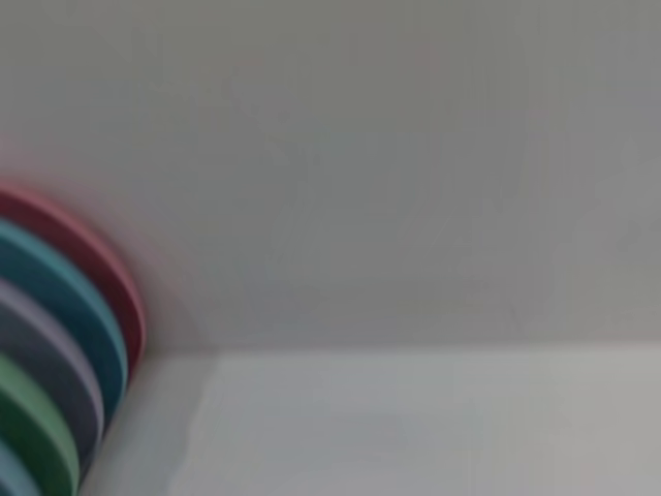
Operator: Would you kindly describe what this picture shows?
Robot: A slightly blurry close view shows several round-edged items in red, blue, purple and green at the left, on a white surface in front of a plain grey wall.
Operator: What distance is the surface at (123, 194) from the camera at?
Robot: ~37.6 cm.
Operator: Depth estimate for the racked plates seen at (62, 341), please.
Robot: ~34.7 cm.
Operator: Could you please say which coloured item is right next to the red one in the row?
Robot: The blue item is right next to the red one.
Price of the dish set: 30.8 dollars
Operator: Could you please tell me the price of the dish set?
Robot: 30.8 dollars
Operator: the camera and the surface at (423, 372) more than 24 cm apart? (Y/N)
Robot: Y.
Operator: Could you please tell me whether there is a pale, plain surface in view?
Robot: Yes, there is.
